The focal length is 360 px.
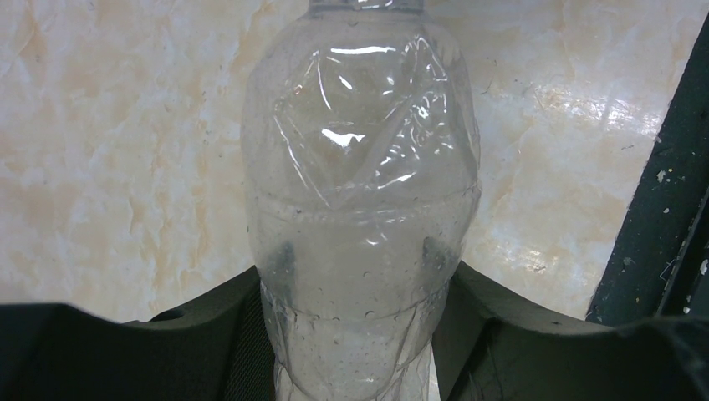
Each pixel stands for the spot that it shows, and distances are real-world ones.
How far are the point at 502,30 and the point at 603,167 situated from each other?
0.317 ft

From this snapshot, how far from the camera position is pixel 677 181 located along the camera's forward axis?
0.643 feet

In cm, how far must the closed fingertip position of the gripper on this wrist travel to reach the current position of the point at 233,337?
8.2

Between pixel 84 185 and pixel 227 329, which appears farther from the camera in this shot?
pixel 84 185

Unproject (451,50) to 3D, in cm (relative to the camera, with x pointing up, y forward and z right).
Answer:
(9.0, 21.6, 5.5)

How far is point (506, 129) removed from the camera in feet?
0.686

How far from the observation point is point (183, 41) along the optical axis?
0.260m

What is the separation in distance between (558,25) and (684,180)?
0.110 m

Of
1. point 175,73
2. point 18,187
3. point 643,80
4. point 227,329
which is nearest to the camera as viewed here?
point 227,329

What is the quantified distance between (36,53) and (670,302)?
0.476 m

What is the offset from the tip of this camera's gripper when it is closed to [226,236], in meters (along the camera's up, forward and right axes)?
(-0.006, 0.102, -0.093)

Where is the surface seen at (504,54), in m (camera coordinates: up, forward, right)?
(0.085, 0.209, 0.084)

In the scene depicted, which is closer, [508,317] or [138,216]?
[508,317]

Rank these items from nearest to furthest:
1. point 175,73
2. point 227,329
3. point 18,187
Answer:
point 227,329 → point 175,73 → point 18,187

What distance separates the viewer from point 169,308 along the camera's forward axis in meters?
0.262

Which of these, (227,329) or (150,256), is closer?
(227,329)

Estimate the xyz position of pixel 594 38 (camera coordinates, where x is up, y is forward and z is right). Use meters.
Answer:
(0.090, 0.198, 0.130)

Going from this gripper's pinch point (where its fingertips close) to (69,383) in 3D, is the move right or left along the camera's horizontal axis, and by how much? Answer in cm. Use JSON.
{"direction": "left", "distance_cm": 2.8}

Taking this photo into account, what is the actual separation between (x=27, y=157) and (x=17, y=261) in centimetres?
8.7

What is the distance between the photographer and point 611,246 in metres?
0.196

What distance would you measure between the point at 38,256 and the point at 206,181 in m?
0.169

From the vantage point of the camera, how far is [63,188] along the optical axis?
0.286m

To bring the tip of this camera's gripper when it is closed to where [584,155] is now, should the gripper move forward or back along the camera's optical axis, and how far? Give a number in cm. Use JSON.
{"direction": "forward", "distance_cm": 5.0}

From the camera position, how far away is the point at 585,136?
7.85 inches

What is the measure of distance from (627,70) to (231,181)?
0.816 feet

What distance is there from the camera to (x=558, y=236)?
20.3 cm

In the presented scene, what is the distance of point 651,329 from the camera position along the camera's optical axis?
40mm
